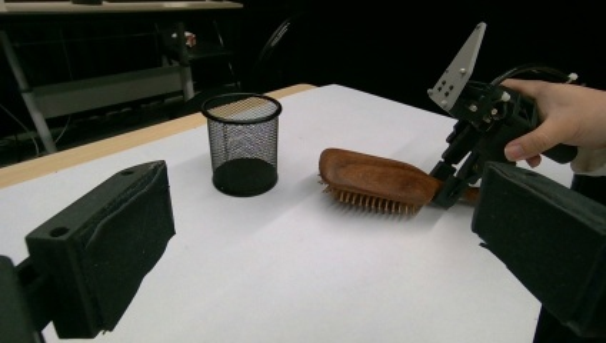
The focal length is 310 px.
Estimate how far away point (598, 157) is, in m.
0.313
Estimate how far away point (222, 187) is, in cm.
37.3
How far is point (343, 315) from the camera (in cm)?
24.8
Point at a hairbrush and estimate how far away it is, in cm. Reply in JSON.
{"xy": [375, 182], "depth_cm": 34.0}
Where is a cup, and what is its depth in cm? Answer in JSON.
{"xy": [249, 133], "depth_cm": 32.9}
